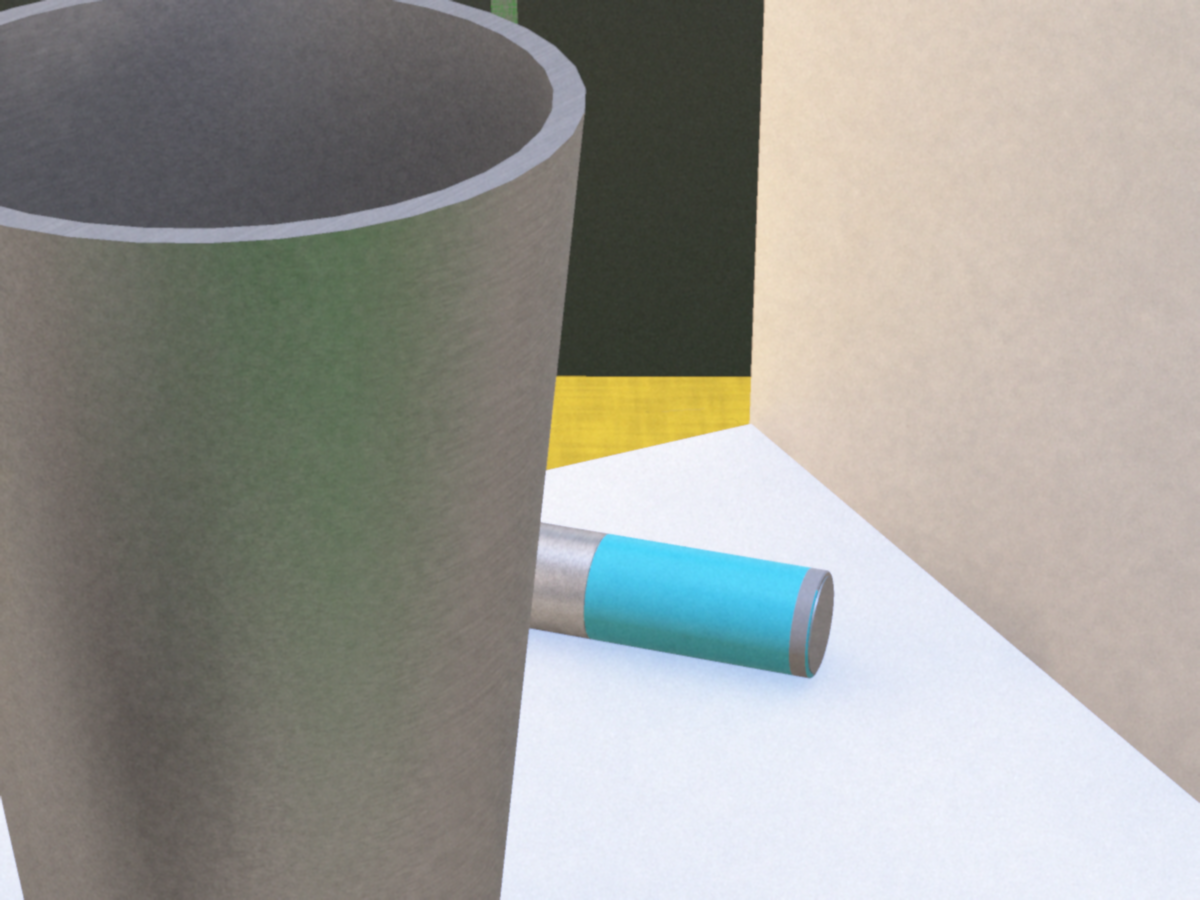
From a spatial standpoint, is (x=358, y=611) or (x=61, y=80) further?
(x=61, y=80)

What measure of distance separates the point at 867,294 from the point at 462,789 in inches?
5.49

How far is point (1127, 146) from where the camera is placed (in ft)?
1.122

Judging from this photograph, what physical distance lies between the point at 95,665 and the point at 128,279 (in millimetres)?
42

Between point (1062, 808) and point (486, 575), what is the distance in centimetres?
10.9

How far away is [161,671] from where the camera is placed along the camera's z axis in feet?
0.871

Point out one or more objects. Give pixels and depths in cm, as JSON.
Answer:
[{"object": "battery", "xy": [682, 600], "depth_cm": 37.7}]

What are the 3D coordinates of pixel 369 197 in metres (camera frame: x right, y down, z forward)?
(-0.024, -0.026, 0.304)

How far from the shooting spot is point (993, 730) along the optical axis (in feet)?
1.216

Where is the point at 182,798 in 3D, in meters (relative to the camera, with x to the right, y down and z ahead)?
(-0.039, 0.033, 0.274)

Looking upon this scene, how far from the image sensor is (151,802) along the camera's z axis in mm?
275

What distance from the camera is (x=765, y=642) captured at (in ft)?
1.229

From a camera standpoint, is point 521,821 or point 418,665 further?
point 521,821

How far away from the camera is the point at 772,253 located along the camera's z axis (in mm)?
428

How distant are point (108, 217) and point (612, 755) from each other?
10.3cm

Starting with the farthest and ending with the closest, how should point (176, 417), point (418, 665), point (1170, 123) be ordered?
point (1170, 123)
point (418, 665)
point (176, 417)

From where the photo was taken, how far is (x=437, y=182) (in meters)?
0.298

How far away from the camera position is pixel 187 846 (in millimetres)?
277
